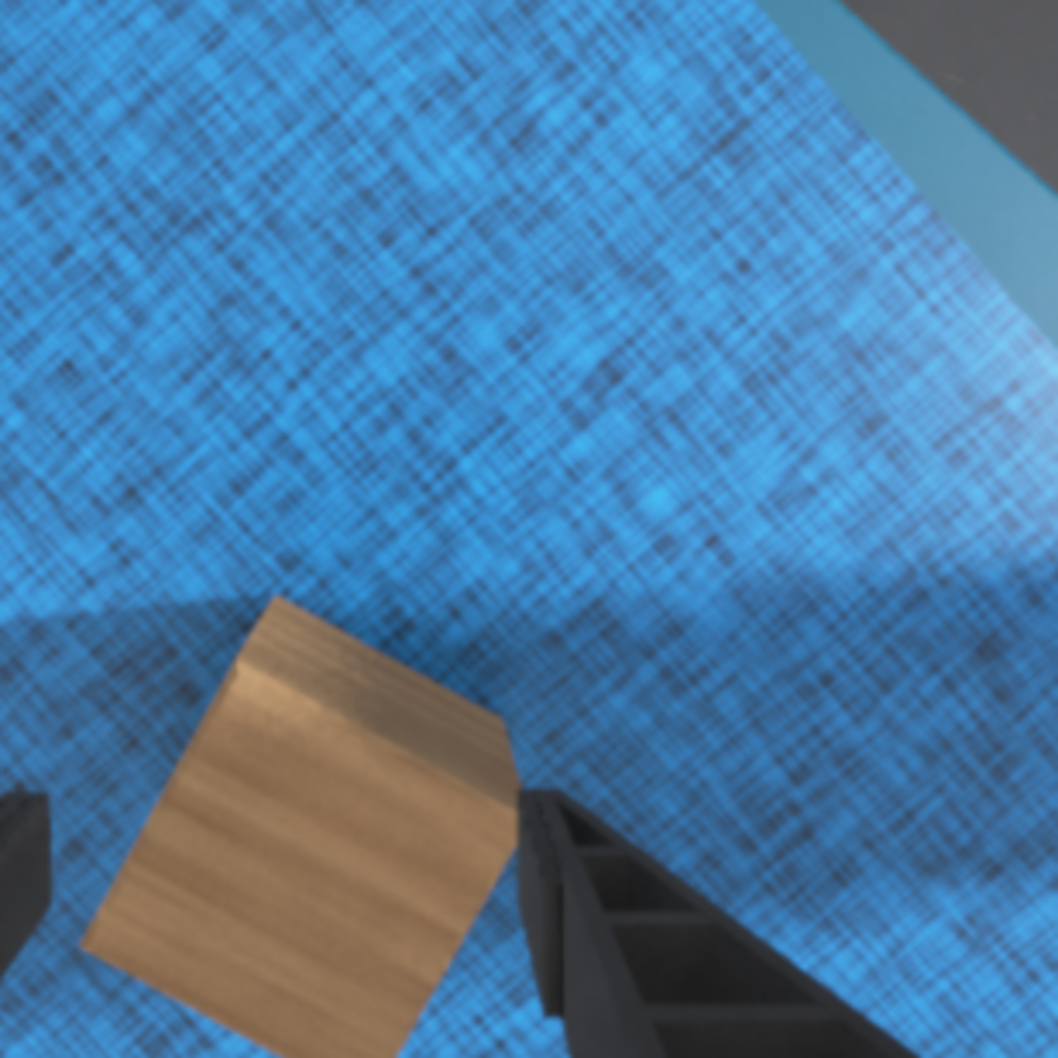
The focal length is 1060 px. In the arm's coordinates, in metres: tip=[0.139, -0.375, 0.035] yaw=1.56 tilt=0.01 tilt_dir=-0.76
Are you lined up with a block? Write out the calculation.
Block: pixel (317, 850)
Going straight down, the gripper lands at: (302, 775)
Gap right in the picture ≈ 0.002 m
Gap up in the picture ≈ -0.012 m
Picture right, in the arm's axes = (cos(yaw), sin(yaw)) = (cos(1.56), sin(1.56)) = (0.011, 1.000)
Picture up, in the arm's axes = (-sin(yaw), cos(yaw)) = (-1.000, 0.011)
Move = gap right × picture right + gap up × picture up = 0.002 × (0.011, 1.000) + (-0.012) × (-1.000, 0.011) = (0.012, 0.002) m
Target = tip + move = (0.139, -0.375) + (0.012, 0.002) = (0.151, -0.373) m
Distance to move = √(0.012² + 0.002²) = 0.012 m
Lined up (within 0.02 m)? 0.012 < 0.02, so yes
